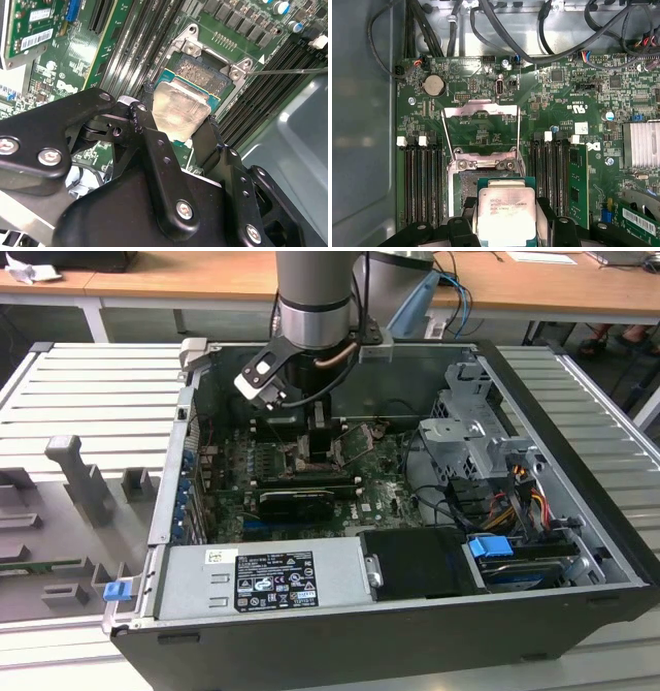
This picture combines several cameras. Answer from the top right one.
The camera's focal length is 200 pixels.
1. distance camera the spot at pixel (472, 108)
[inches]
Around 7.9 inches
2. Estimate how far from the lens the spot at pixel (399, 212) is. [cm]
Around 19.8 centimeters
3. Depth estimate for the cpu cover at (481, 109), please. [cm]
Around 20.0 centimeters
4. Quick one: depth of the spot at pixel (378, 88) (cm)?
Around 18.1 centimeters
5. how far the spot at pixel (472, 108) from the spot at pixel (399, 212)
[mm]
Around 124 millimeters
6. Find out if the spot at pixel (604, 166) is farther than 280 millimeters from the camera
No
